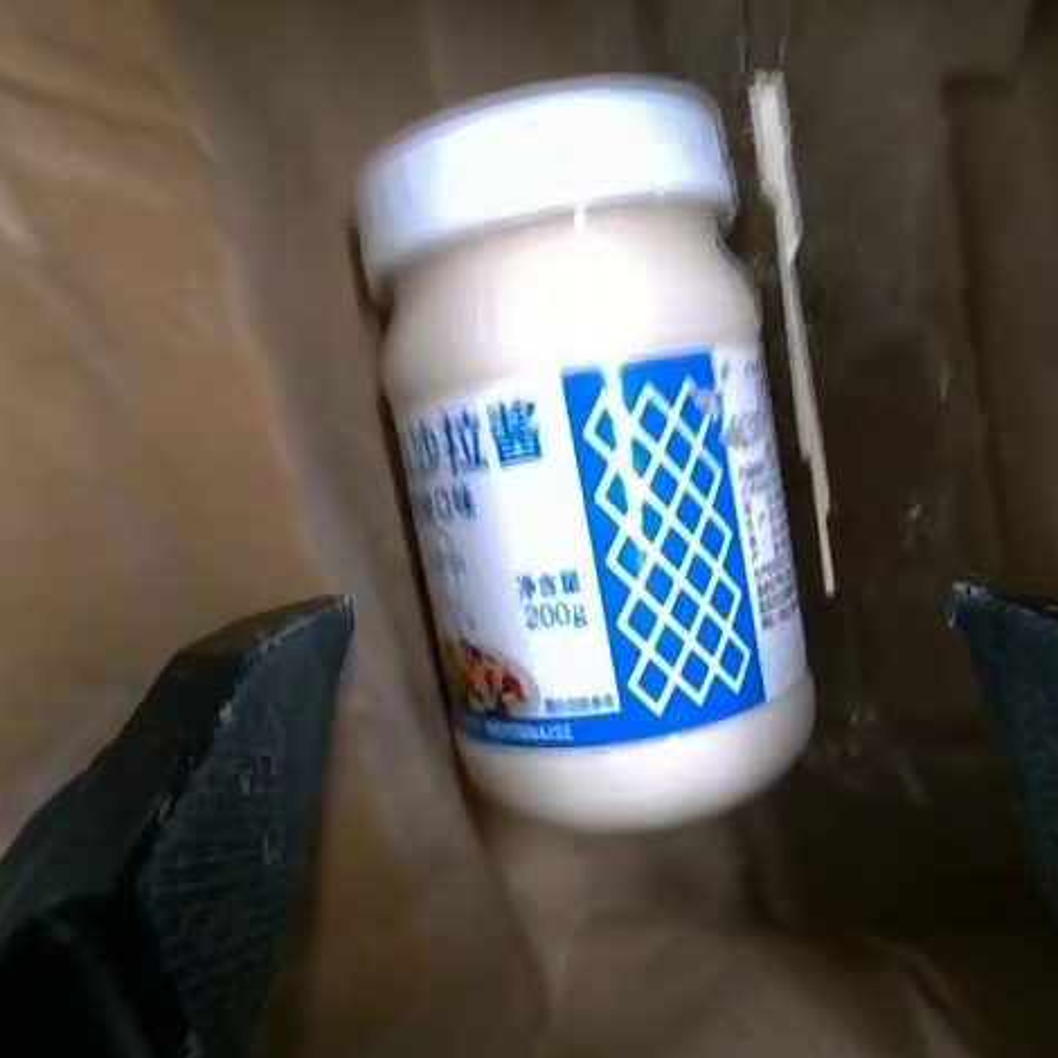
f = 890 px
Can you tell me if the blue-patterned label is too wide for a gripper that opens to 10cm? Reply YES or NO. NO
As the camera sees it, how much left or right, up or down, and forward or back does the blue-patterned label seen at 602,505 need to travel to get to the jar seen at 577,383? Left 0.3cm, then up 1.4cm, then back 0.2cm
